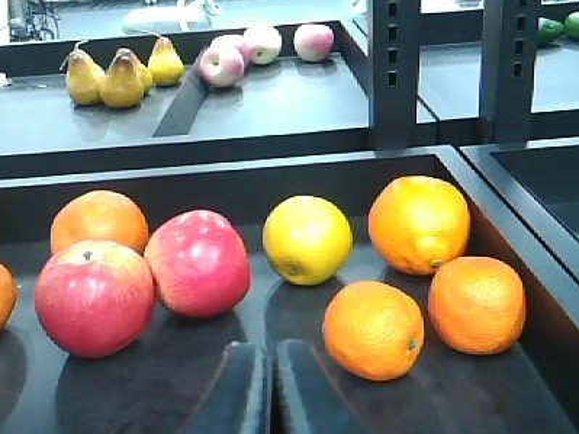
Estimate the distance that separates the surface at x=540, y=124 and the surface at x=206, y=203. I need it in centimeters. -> 42.9 centimetres.
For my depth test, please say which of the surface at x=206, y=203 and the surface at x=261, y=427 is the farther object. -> The surface at x=206, y=203.
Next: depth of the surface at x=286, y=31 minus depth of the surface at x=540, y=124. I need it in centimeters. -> 64.4 centimetres.
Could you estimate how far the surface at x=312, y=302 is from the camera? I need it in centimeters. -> 66.9 centimetres.
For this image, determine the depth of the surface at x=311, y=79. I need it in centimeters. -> 139.9 centimetres.
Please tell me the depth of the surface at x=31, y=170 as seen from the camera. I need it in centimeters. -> 89.7 centimetres.
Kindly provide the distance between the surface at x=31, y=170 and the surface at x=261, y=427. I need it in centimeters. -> 87.0 centimetres.
